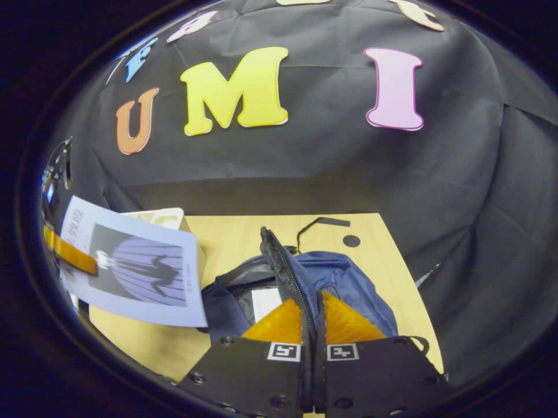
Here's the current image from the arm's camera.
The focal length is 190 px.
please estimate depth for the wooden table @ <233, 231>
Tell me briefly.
I'd say 66.4cm.
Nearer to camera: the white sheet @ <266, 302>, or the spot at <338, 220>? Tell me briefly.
The white sheet @ <266, 302> is closer to the camera.
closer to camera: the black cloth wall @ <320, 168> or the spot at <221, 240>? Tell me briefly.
The black cloth wall @ <320, 168>, I think.
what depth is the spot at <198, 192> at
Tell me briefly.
That's 68.5cm.
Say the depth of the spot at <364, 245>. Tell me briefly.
The camera is 52.8cm from the spot at <364, 245>.
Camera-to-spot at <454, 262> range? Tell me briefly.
About 54.6cm.
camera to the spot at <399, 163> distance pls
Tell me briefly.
I'd say 47.7cm.
